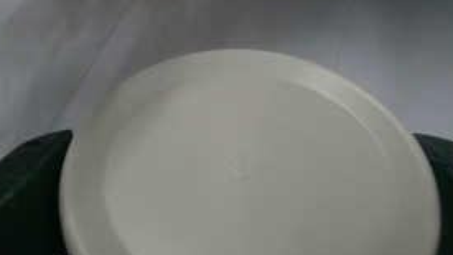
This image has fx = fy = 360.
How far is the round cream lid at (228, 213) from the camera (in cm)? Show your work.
Real size ≈ 7.6 cm
Edges: (61, 217), (439, 210)
Apparent size = sqrt((439 - 61)^2 + (217 - 210)^2) = 378 px
Distance = focal length * real size / apparent size = 360 * 7.6 / 378 = 7.2 cm
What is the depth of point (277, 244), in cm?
7.0
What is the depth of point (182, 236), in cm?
7.0
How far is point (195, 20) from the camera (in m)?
0.15
